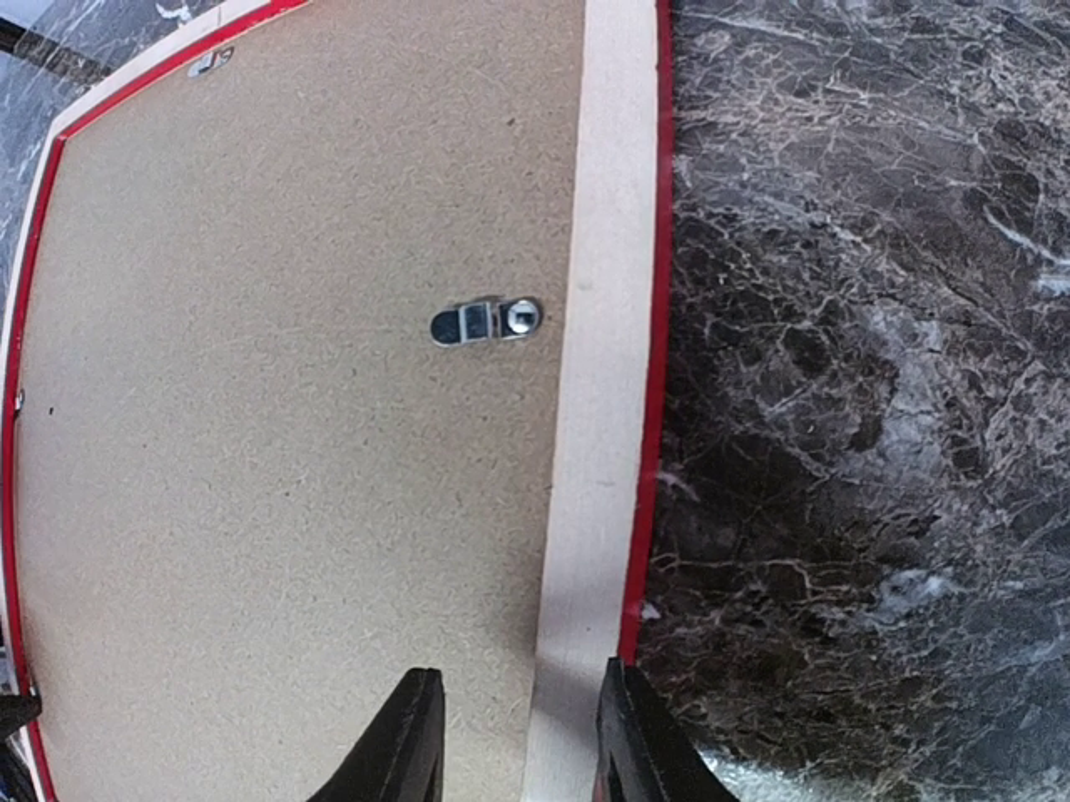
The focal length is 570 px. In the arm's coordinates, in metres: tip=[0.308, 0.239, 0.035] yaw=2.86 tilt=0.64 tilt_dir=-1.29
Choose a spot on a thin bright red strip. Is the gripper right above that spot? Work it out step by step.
Thin bright red strip: pixel (662, 201)
Going straight down, the gripper lands at: (545, 669)
Gap right in the picture ~ 0.024 m
Gap up in the picture ~ 0.094 m
Picture right, in the arm's axes = (cos(yaw), sin(yaw)) = (cos(2.86), sin(2.86)) = (-0.961, 0.278)
Picture up, in the arm's axes = (-sin(yaw), cos(yaw)) = (-0.278, -0.961)
Move = gap right * picture right + gap up * picture up = 0.024 * (-0.961, 0.278) + 0.094 * (-0.278, -0.961) = (-0.049, -0.084) m
New position = tip + move = (0.308, 0.239) + (-0.049, -0.084) = (0.259, 0.155) m
Length of the move = sqrt((-0.049)**2 + (-0.084)**2) = 0.097 m
Lined up (within 0.02 m)? 0.097 >= 0.02, so no
